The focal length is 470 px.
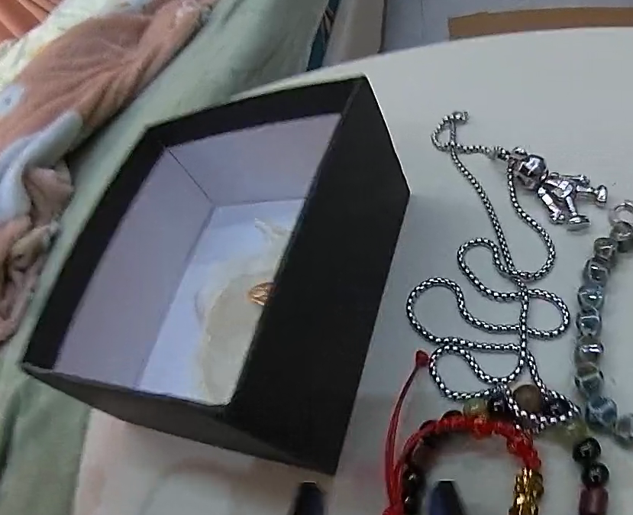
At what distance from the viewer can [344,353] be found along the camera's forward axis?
13.8 cm

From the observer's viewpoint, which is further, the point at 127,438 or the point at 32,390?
the point at 32,390

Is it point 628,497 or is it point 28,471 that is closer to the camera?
point 628,497

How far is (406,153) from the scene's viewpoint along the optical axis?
20.4 centimetres

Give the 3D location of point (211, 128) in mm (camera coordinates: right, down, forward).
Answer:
(-43, -54, 187)

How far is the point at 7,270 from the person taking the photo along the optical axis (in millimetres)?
297

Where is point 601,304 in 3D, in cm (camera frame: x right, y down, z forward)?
(8.7, 1.0, 12.6)

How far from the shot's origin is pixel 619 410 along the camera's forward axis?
0.351 feet

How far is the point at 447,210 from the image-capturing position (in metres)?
0.175

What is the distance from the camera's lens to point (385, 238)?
0.539 ft

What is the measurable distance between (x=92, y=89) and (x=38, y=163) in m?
0.112

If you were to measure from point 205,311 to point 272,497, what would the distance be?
3.38 inches

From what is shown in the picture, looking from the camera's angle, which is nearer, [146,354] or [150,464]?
[150,464]

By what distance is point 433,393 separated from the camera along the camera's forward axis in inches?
5.33

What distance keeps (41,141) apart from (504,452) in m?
0.399

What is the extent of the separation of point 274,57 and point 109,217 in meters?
0.347

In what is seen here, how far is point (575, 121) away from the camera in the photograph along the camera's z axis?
0.582 feet

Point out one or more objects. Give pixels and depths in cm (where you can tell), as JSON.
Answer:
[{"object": "red cord bracelet", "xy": [457, 423]}, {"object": "box", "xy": [228, 279], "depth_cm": 19.8}, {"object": "silver chain necklace", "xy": [523, 317]}]
